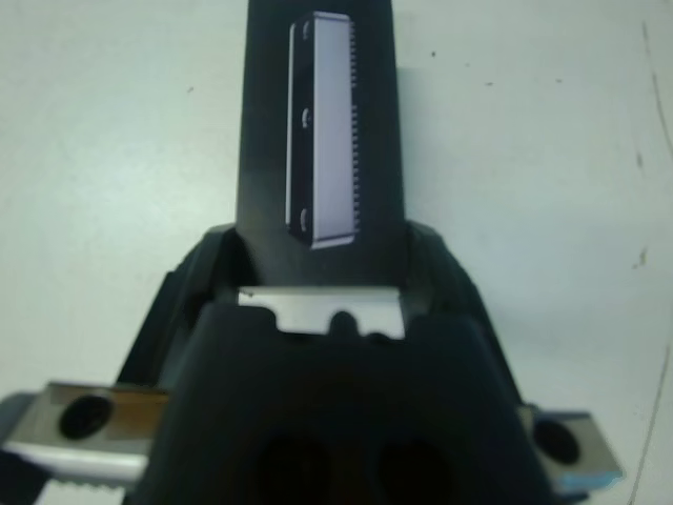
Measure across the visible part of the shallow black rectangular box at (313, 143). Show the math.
True span ≈ 5.4 cm
Edge pixels: (241, 143), (399, 143)
Span in the image = 399 - 241 = 158 px
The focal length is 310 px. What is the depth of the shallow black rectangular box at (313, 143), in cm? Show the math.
Distance = focal length × true span / span in the image = 310 × 5.4 / 158 = 10.6 cm
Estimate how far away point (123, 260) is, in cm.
14.6
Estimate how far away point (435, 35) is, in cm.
15.3
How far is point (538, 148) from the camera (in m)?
0.15
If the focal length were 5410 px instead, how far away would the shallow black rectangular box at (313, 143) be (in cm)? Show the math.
Distance = focal length × true span / span in the image = 5410 × 5.4 / 158 = 184.9 cm
